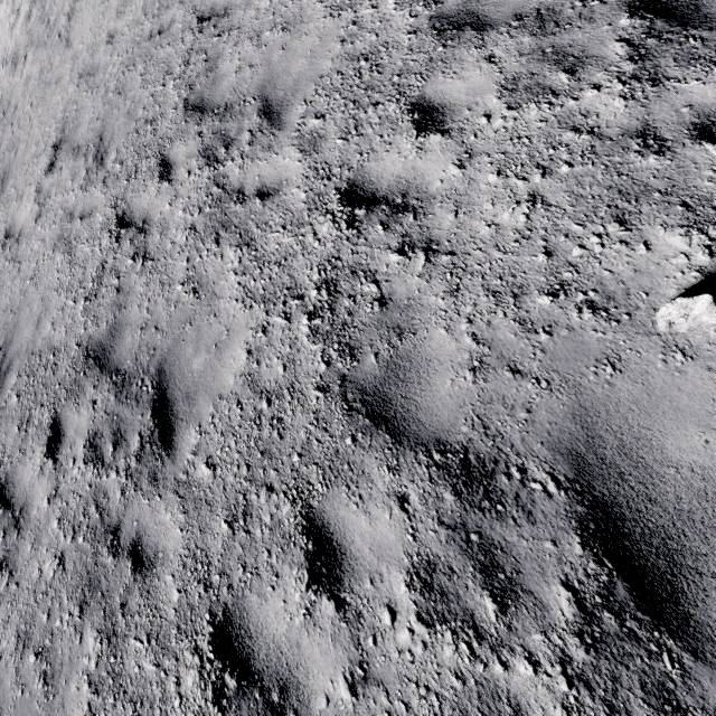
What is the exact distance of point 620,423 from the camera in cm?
221

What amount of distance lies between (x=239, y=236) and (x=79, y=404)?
300cm

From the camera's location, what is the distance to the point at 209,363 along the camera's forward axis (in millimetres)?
3879

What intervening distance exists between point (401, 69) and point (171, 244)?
3.54m

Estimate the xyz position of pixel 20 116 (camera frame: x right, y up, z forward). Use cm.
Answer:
(-885, 632, 939)

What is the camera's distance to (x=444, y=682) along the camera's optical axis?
2.15m

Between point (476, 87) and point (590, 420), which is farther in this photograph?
point (476, 87)

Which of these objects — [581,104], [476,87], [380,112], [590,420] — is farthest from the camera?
[380,112]

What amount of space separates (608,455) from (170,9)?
34.4 ft

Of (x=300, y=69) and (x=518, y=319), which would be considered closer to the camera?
(x=518, y=319)

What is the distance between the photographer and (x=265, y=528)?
2.97 m

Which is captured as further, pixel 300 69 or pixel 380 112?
pixel 300 69

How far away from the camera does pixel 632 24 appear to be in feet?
9.63

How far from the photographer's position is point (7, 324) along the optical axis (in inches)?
245

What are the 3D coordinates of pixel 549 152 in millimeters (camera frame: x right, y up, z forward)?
(1571, 1681, 2932)

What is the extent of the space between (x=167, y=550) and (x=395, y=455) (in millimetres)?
2379

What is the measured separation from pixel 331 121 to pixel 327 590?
15.5 feet

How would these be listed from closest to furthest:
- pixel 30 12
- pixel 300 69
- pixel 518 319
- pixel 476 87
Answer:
pixel 518 319
pixel 476 87
pixel 300 69
pixel 30 12

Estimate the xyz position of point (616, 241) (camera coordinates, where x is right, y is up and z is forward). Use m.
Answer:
(1.83, 0.83, 2.53)

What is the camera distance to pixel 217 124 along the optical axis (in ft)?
17.1

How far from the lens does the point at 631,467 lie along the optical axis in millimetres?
2113

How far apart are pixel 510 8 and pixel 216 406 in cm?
491

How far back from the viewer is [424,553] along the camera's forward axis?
2414 millimetres
